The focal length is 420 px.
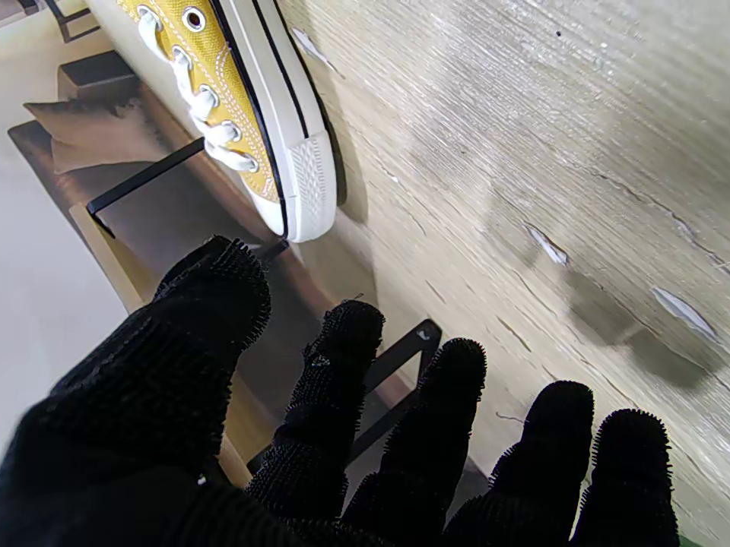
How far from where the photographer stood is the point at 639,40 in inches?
3.21

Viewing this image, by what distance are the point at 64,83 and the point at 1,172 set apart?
0.186m

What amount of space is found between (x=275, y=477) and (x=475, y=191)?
4.54 inches

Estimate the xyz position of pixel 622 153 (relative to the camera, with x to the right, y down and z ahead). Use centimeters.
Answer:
(6.1, -2.8, 9.8)

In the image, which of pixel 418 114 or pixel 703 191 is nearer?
pixel 703 191

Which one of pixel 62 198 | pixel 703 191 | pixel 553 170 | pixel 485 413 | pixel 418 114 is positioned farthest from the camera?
pixel 62 198

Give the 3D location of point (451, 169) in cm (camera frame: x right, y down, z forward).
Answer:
(3.3, -3.9, 15.8)

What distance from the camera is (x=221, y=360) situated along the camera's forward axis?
0.071 metres

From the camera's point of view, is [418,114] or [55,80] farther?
[55,80]

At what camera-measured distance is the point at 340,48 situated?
0.171 metres

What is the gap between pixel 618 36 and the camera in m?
0.084

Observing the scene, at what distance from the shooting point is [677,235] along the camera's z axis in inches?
3.87

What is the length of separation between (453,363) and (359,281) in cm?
24.2

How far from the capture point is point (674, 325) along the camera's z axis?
11.4 centimetres

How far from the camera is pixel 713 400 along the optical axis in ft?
0.387

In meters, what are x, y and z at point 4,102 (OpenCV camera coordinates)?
(-0.559, -0.265, 0.653)

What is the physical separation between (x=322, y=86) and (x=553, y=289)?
0.463 feet

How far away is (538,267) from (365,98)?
10.0 centimetres

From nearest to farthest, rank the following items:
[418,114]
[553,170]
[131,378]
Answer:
[131,378] → [553,170] → [418,114]

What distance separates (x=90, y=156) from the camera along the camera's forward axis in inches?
24.85

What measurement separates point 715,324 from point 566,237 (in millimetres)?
44

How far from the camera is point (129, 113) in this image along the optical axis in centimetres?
67.7

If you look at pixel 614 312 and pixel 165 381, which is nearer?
pixel 165 381
